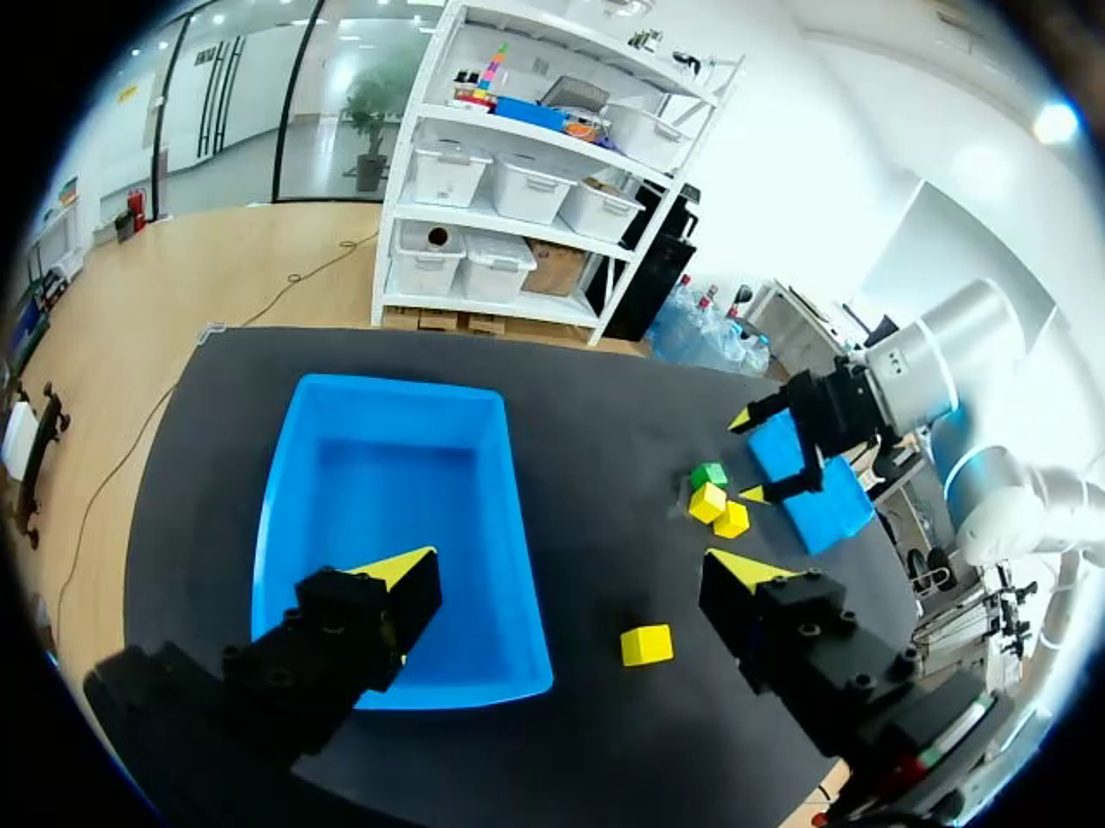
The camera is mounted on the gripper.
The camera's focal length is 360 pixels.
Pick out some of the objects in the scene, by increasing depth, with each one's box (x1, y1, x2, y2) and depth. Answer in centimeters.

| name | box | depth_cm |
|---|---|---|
| yellow cube | [620, 624, 673, 668] | 24.0 |
| blue plastic tray | [252, 374, 552, 709] | 27.1 |
| yellow cube | [713, 500, 749, 538] | 36.5 |
| yellow cube | [689, 481, 727, 523] | 37.2 |
| green cube | [691, 462, 729, 490] | 40.6 |
| blue plastic tray | [749, 411, 874, 555] | 48.8 |
| white storage bin | [413, 140, 492, 207] | 105.0 |
| white storage bin | [604, 104, 691, 171] | 109.7 |
| white metal shelf | [420, 104, 672, 188] | 113.9 |
| white storage bin | [494, 154, 577, 224] | 119.1 |
| white metal shelf | [394, 190, 634, 260] | 119.5 |
| white storage bin | [392, 221, 466, 295] | 129.1 |
| white storage bin | [561, 179, 644, 243] | 133.2 |
| white storage bin | [459, 231, 537, 304] | 139.5 |
| white metal shelf | [383, 278, 597, 328] | 179.4 |
| plastic water bottle | [644, 274, 694, 350] | 191.4 |

